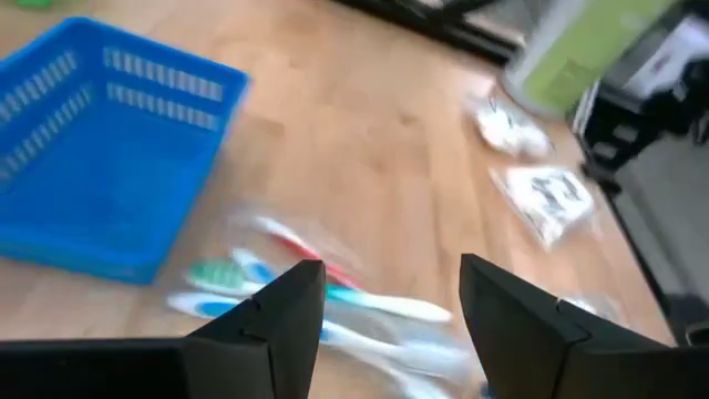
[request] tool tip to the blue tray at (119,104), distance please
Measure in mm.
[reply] 251 mm
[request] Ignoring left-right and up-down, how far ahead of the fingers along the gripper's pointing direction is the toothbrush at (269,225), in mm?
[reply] 126 mm
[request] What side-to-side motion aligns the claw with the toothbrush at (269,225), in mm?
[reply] left 70 mm
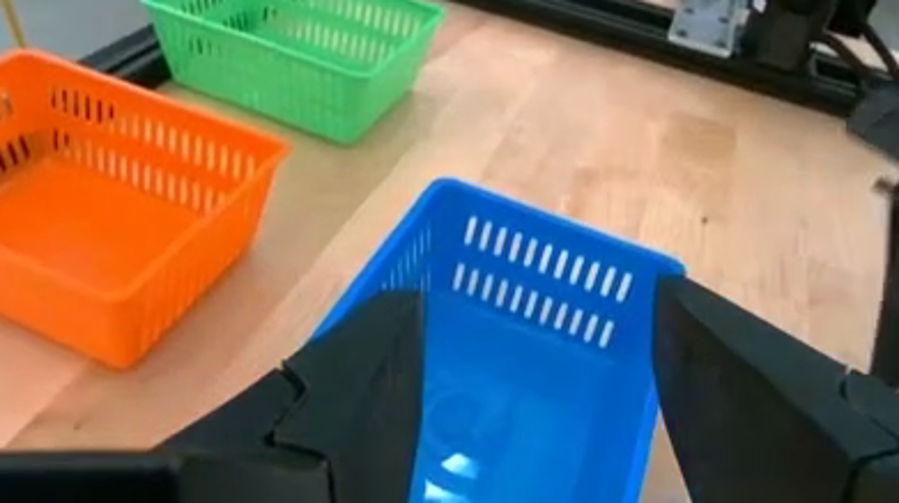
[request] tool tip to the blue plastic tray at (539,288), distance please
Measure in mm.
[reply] 221 mm
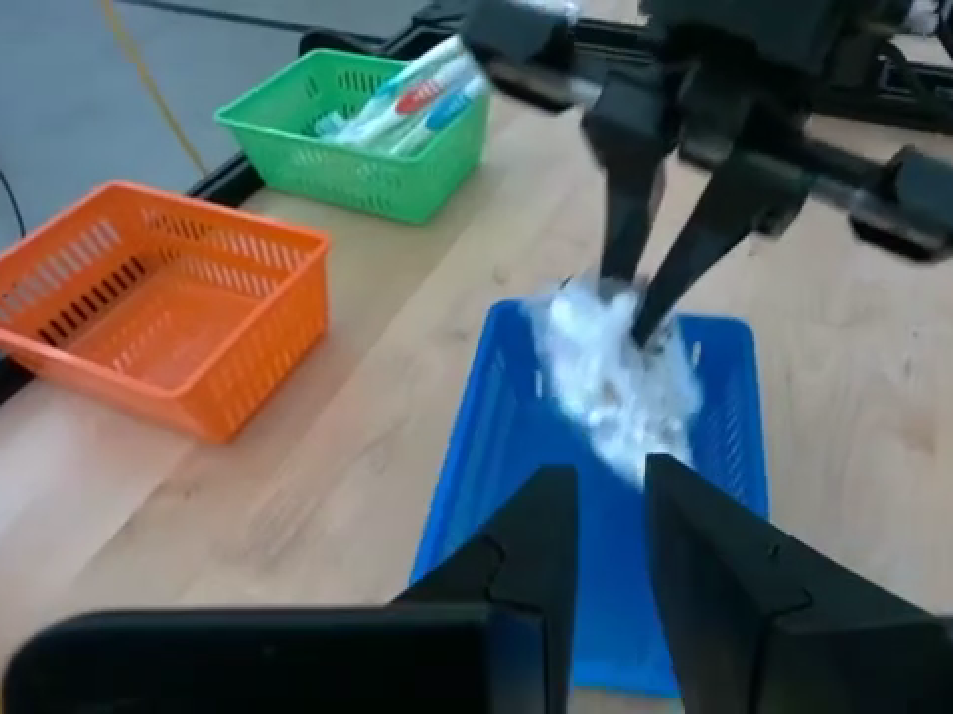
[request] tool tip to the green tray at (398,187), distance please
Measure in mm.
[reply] 322 mm
